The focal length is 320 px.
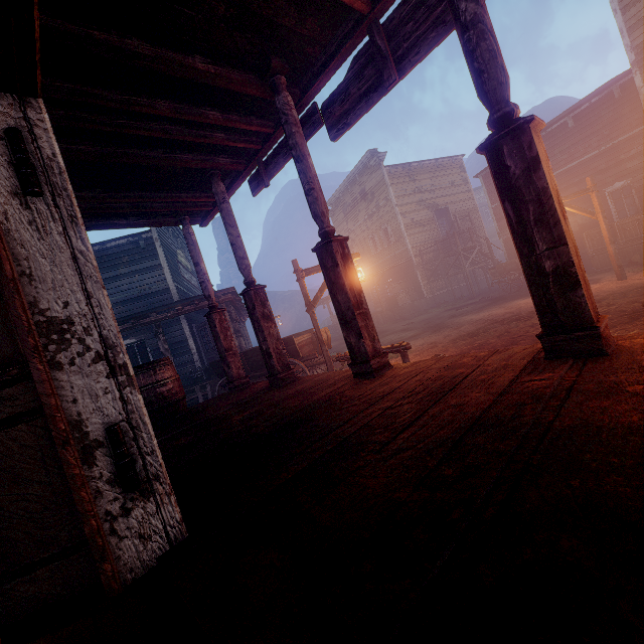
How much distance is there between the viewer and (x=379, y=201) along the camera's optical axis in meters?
25.5

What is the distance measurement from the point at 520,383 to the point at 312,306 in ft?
19.2

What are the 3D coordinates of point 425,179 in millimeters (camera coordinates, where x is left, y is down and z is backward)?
(-8108, -11193, -25312)

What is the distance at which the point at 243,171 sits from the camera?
18.2 feet

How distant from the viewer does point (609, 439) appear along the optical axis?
1.26 metres

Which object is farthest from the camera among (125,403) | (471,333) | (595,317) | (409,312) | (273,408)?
(409,312)

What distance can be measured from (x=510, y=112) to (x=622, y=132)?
1690 cm

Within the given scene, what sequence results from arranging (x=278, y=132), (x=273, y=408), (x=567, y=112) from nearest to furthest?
(x=273, y=408) → (x=278, y=132) → (x=567, y=112)

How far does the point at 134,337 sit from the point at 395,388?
485 inches

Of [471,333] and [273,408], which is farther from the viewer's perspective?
[471,333]

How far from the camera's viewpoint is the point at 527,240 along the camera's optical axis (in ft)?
7.47

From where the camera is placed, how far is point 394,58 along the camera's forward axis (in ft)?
11.1

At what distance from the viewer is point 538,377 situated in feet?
6.79

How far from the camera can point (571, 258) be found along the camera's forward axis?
2141 mm

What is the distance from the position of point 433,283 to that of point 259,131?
21955 mm

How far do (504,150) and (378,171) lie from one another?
24742mm

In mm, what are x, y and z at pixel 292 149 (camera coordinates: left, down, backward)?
(348, -2022, -3773)

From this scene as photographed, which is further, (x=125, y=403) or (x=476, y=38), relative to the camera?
(x=476, y=38)

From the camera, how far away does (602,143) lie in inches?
549

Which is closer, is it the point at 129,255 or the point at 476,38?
the point at 476,38

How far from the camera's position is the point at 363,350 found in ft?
12.0

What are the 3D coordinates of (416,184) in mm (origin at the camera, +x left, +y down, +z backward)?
(-7286, -10637, -24938)

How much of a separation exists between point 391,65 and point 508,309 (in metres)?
10.7
